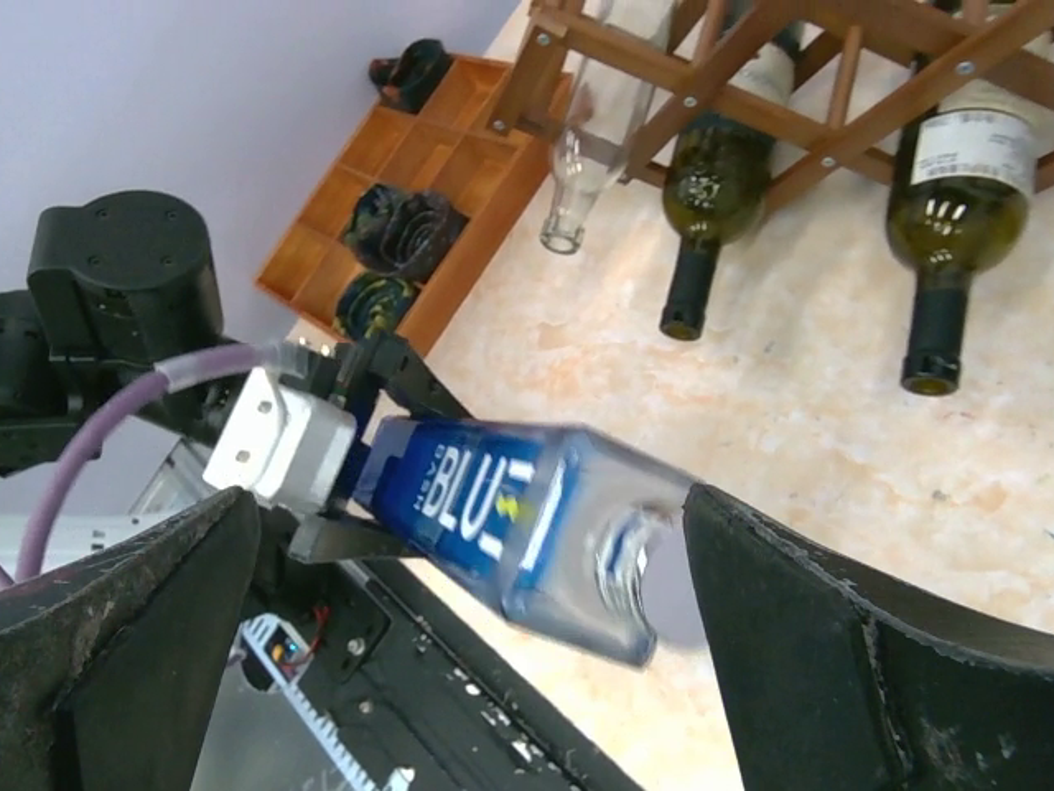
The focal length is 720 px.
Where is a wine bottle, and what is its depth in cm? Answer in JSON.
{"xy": [967, 149], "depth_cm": 40.3}
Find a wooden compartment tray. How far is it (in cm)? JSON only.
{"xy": [433, 149], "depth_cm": 79.2}
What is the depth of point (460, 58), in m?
0.793
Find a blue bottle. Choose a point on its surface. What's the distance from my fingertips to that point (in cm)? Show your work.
Where the fingertips would meet: pixel (470, 498), depth ~ 14.9 cm
Blue bottle: pixel (534, 506), depth ~ 20.9 cm
Forward = object depth - fingertip depth = 20.9 - 14.9 = 6.0 cm
Right of the fingertips ~ 1.7 cm
Down from the fingertips ~ 1.1 cm
Straight-line distance = sqrt(forward**2 + right**2 + down**2) = sqrt(6.0**2 + 1.7**2 + 1.1**2) = 6.3 cm
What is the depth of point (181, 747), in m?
0.110
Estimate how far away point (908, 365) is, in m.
0.403
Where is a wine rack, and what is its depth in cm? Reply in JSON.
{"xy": [893, 33], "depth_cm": 38.3}
